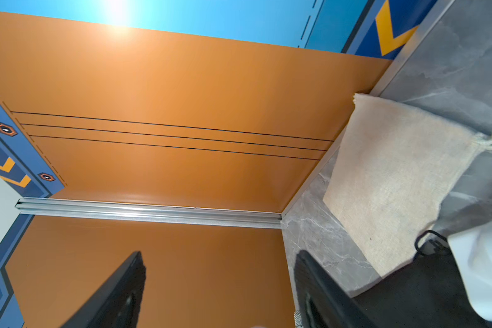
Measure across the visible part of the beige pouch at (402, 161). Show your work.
Real size: about 19.7 cm
Opposite edges: (349, 119), (444, 196)
Apparent size = sqrt((444 - 349)^2 + (196 - 119)^2) = 122 px
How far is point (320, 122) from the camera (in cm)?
47.8
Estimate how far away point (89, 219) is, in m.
0.751
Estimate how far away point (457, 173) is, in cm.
23.8
